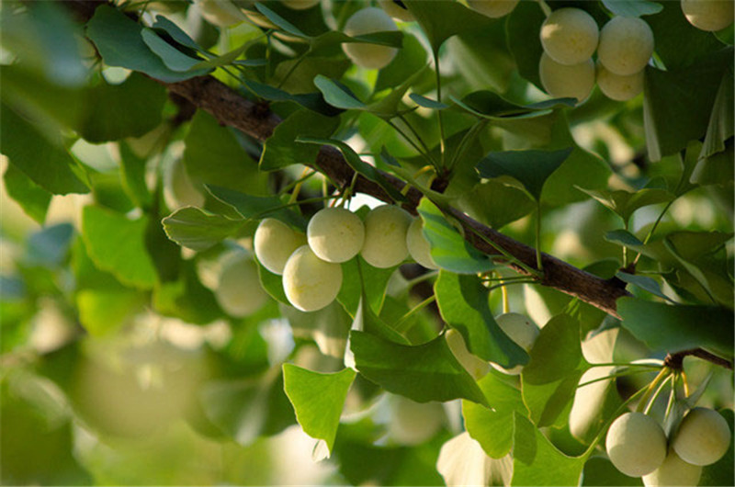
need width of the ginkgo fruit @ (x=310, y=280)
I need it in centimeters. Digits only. 2.5
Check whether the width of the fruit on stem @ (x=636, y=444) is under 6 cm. yep
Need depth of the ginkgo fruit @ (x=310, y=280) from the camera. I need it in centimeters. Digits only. 47.9
